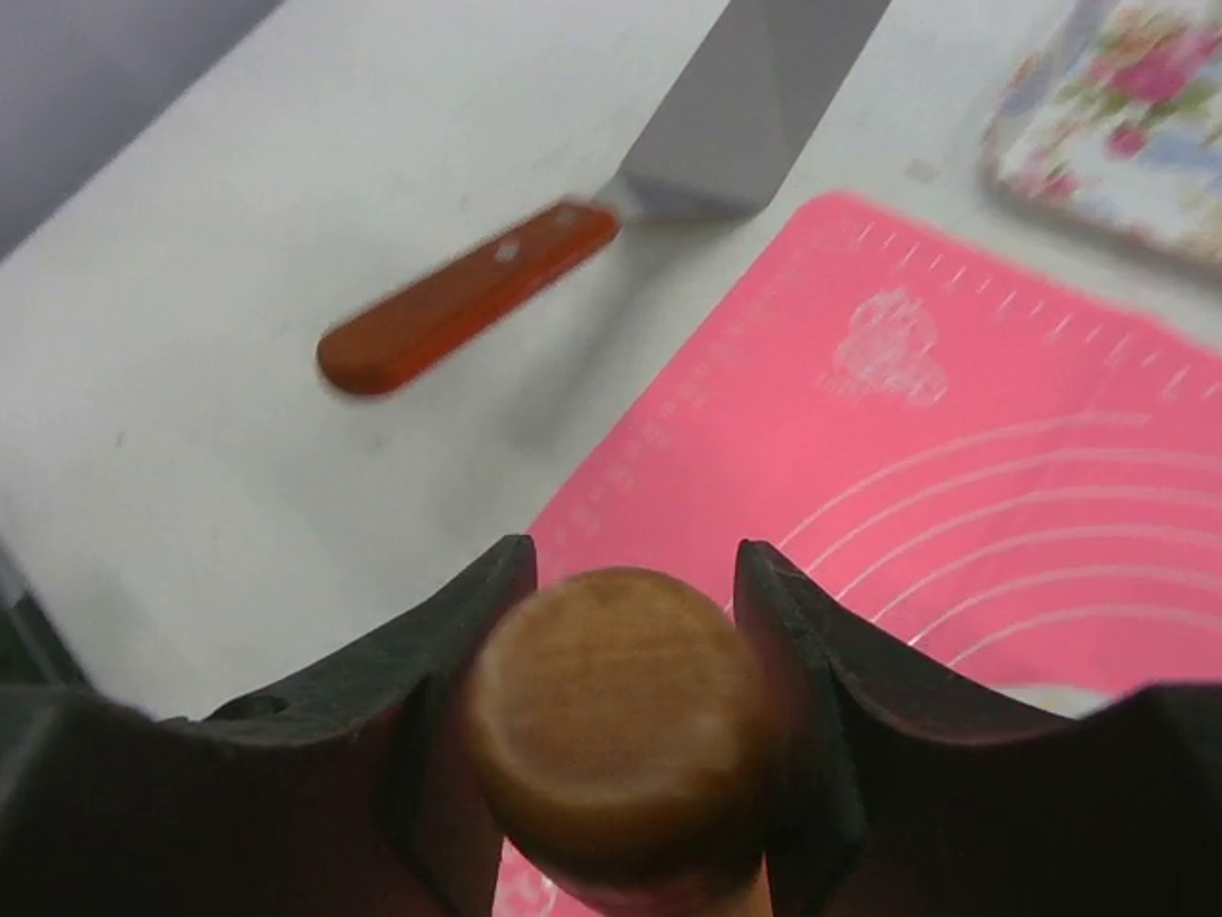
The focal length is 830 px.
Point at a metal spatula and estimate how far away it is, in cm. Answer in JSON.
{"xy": [726, 132], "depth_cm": 34.6}
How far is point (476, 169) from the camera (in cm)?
37.7
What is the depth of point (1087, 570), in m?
0.236
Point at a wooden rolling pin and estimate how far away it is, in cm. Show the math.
Pixel: (619, 725)
Opposite edges: (470, 742), (774, 742)
Span in the image = 774 − 470 = 304 px
Physical span ≈ 2.9 cm
Depth = focal length × physical span / span in the image = 830 × 2.9 / 304 = 7.9 cm
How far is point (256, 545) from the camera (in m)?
0.318
